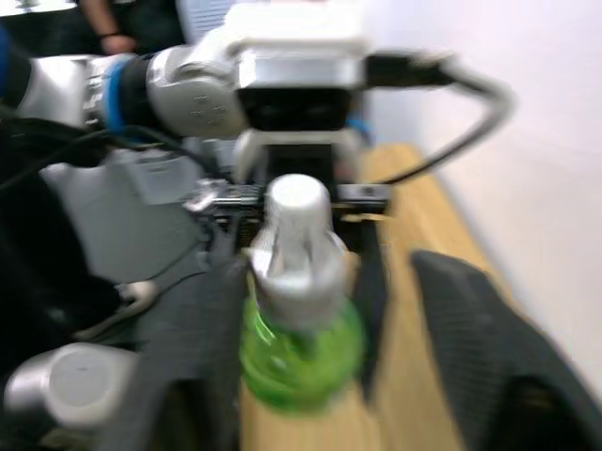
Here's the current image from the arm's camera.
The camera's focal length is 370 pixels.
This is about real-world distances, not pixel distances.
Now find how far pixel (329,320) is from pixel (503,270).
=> 0.391 m.
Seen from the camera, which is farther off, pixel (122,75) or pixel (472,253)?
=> Pixel (472,253).
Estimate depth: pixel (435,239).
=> 0.450 m.
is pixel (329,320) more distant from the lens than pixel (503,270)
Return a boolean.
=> False
